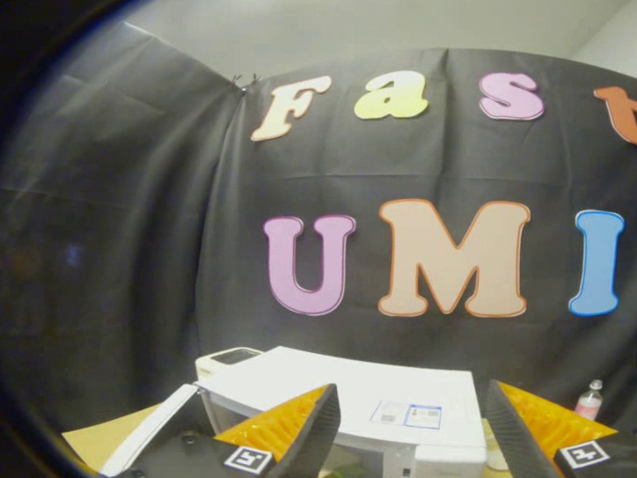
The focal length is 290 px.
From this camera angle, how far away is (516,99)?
582mm

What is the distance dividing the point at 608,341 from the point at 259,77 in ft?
5.408

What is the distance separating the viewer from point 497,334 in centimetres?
51.9

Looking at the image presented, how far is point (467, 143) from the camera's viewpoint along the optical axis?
24.85 inches

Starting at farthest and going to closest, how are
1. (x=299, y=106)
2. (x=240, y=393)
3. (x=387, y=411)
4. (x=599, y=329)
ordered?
(x=299, y=106), (x=599, y=329), (x=240, y=393), (x=387, y=411)

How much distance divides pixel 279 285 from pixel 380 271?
0.975 feet

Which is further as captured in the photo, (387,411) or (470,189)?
(470,189)

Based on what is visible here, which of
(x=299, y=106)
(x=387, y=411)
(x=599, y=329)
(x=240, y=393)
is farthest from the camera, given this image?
(x=299, y=106)

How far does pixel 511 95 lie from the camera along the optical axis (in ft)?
1.940

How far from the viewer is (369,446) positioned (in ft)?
0.772

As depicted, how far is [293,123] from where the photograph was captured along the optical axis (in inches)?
35.20

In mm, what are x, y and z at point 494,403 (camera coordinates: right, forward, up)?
(85, 102, -98)

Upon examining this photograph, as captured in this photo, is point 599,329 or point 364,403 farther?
point 599,329

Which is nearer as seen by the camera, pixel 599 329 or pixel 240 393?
pixel 240 393

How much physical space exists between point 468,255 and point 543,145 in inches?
16.04

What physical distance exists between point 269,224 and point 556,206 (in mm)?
776

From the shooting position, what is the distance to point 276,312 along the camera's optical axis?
79.0cm

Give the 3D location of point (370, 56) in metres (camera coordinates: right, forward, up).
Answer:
(0.113, 0.834, 0.769)

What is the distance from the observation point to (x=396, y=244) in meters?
0.664

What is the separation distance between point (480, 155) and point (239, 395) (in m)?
0.773

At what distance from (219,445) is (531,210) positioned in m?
0.722

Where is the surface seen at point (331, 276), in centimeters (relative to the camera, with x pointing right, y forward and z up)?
(3.2, 72.9, -11.0)

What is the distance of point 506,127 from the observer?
58.5 centimetres
